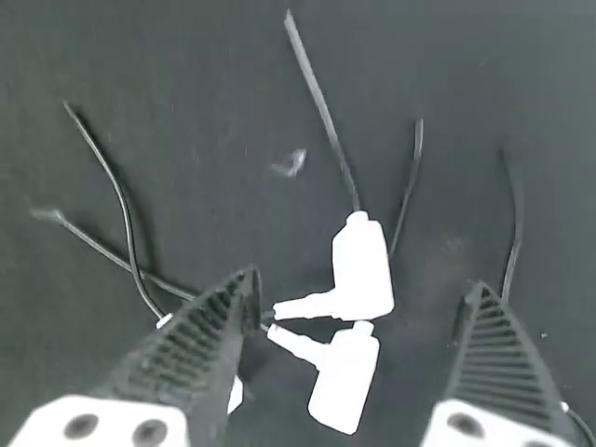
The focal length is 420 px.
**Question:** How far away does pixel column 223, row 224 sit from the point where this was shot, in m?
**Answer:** about 0.241 m

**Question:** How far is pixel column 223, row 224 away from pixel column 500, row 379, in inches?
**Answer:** about 7.0 in

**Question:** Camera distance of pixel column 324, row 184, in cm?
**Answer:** about 25.2 cm

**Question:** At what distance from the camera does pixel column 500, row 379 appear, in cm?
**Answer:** about 8.6 cm

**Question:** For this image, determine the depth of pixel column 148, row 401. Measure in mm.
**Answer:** about 80 mm

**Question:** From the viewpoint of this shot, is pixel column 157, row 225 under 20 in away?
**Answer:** yes

